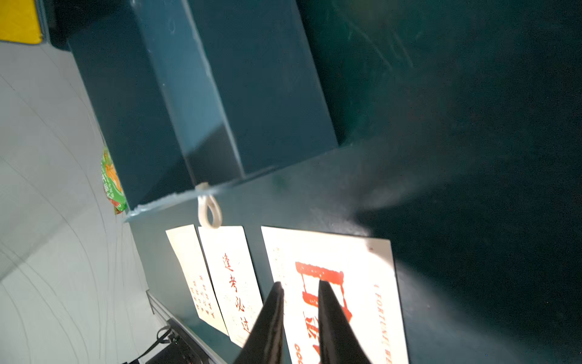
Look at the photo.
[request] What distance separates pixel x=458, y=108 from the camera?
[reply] 7.5 cm
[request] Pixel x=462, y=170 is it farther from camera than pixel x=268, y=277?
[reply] nope
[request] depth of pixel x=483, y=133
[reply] 7.2 cm
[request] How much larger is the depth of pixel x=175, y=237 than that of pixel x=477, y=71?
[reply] 24.4 cm
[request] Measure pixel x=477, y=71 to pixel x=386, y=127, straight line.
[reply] 3.3 cm
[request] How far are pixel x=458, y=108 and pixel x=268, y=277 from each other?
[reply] 16.7 cm
